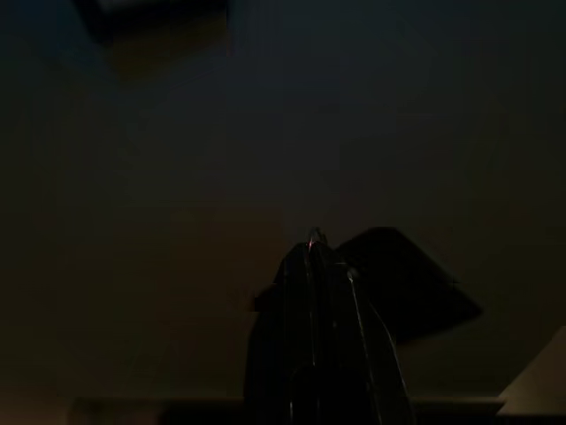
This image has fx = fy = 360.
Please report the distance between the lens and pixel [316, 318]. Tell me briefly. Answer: The estimated depth of pixel [316, 318] from the camera is 7.8 centimetres.
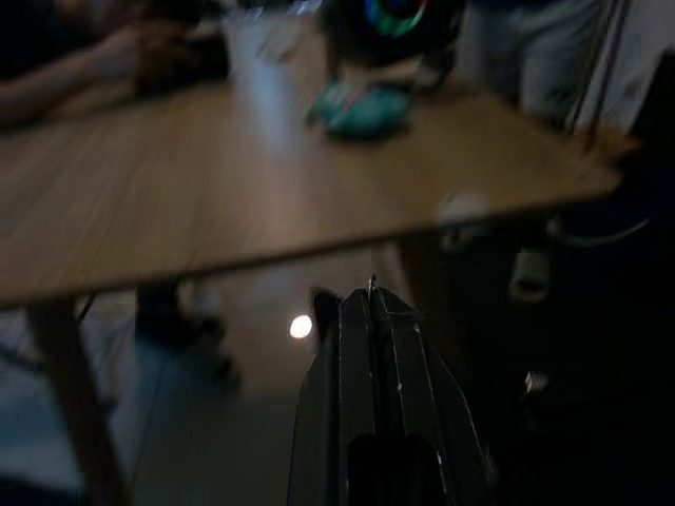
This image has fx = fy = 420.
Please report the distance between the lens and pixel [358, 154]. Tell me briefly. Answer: The estimated depth of pixel [358, 154] from the camera is 40.3 centimetres.
